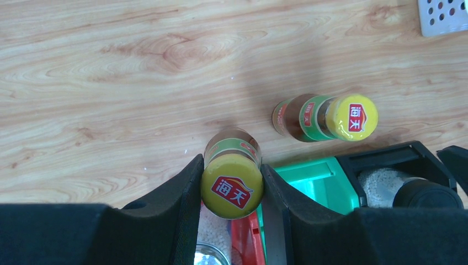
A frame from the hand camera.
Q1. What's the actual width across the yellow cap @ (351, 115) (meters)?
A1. 0.034 meters

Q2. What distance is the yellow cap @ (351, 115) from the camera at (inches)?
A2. 6.3 inches

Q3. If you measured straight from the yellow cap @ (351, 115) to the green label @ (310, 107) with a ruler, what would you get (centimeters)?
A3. 4.8 centimeters

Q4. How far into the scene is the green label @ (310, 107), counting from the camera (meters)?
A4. 0.204 meters

